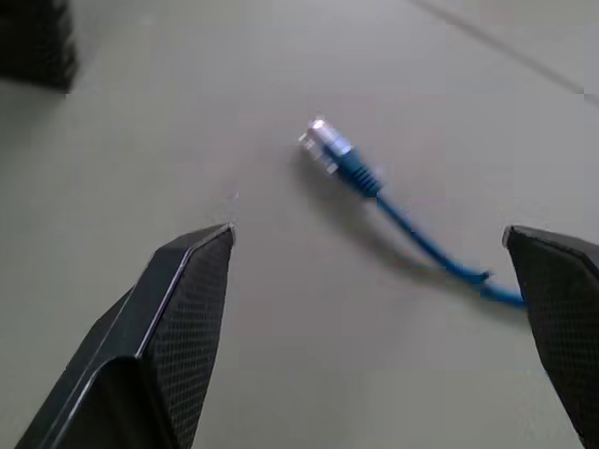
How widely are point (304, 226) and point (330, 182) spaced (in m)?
0.03

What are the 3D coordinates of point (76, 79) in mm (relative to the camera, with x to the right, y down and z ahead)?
(-103, -67, 193)

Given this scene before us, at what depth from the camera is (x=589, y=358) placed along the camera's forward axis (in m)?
0.07

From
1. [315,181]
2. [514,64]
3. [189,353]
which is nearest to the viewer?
[189,353]

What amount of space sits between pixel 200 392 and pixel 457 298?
0.13 metres

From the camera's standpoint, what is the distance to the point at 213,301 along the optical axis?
3.38 inches

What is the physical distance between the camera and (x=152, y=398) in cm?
6.0

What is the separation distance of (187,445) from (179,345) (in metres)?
0.02

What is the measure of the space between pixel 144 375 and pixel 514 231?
8.3cm

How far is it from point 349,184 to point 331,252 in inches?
1.35

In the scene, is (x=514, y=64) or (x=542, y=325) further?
(x=514, y=64)

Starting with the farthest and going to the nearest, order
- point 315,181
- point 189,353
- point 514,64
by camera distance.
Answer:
point 514,64, point 315,181, point 189,353

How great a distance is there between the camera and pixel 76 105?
188mm

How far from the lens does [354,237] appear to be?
0.603ft

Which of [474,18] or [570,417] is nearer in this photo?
[570,417]

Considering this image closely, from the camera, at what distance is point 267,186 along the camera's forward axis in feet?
0.61

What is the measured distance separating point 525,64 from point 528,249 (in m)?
0.21

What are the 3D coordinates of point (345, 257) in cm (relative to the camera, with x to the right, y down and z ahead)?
(1.9, 1.4, 17.9)

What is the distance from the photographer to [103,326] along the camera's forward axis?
0.06 metres

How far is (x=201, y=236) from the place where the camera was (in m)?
0.09

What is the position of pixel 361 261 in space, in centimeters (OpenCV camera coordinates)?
(2.6, 1.6, 17.9)

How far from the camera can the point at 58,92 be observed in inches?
7.45

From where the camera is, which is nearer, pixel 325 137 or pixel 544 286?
pixel 544 286
